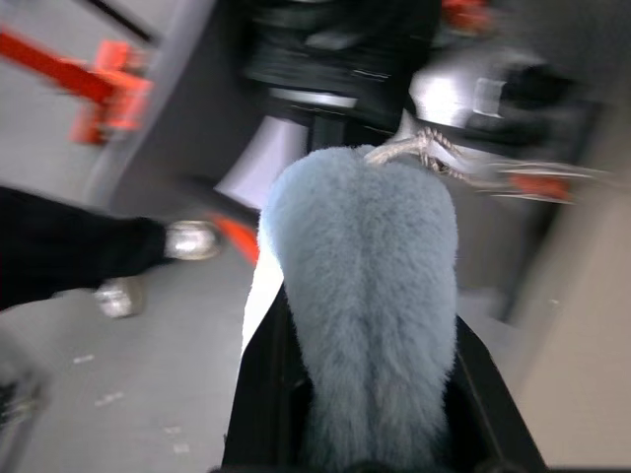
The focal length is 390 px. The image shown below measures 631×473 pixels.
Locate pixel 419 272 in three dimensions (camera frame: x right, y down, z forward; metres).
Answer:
(0.018, 0.006, 0.063)

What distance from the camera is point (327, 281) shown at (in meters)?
0.064

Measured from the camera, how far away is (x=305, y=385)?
0.198 ft

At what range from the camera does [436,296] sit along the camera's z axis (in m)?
0.063

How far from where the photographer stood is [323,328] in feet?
0.205

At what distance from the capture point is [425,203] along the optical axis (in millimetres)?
67

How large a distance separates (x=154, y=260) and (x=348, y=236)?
95.4 cm

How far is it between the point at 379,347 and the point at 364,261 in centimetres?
1.4

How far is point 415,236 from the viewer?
0.064 meters

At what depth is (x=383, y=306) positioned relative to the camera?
0.061 meters

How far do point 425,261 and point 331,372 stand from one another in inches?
0.92

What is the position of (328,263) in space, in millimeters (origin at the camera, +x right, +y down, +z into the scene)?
(3, 4, 64)

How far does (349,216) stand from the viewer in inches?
2.60

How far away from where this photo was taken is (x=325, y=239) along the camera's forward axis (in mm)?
65

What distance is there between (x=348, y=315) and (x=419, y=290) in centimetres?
1.2

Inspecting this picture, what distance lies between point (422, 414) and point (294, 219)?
38 millimetres

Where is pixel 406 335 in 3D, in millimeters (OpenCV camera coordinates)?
(15, 15, 61)

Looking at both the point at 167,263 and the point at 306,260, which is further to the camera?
the point at 167,263

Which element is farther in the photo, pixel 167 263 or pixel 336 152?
pixel 167 263

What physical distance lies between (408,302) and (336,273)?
1.2 cm

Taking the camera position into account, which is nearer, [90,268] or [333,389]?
[333,389]
